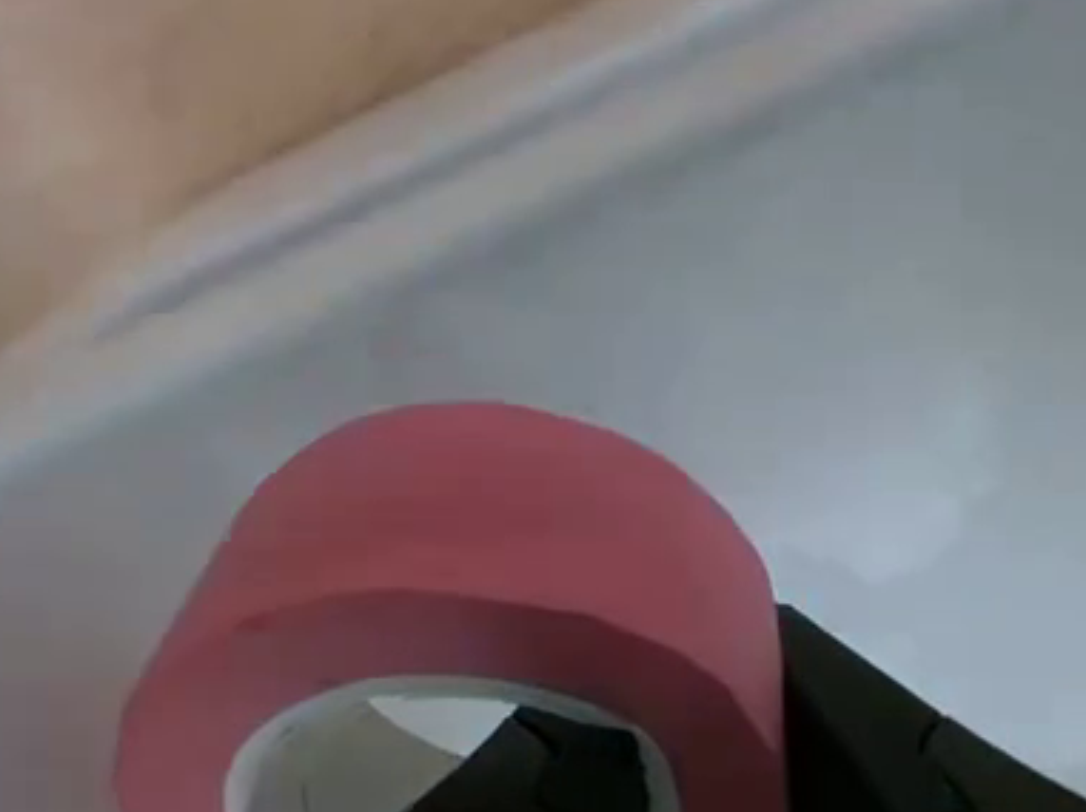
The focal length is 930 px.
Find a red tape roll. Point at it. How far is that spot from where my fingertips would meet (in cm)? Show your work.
Where the fingertips would meet: pixel (688, 633), depth ≈ 11.0 cm
Red tape roll: pixel (477, 545), depth ≈ 6.8 cm
Ahead = object depth - fingertip depth = 6.8 - 11.0 = -4.2 cm
Right of the fingertips ≈ -1.9 cm
Down from the fingertips ≈ -1.4 cm
Total distance = sqrt(ahead^2 + right^2 + down^2) = sqrt((-4.2)^2 + (-1.9)^2 + (-1.4)^2) = 4.8 cm
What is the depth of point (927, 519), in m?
0.16
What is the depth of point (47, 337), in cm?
12.7
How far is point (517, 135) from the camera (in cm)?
11.8
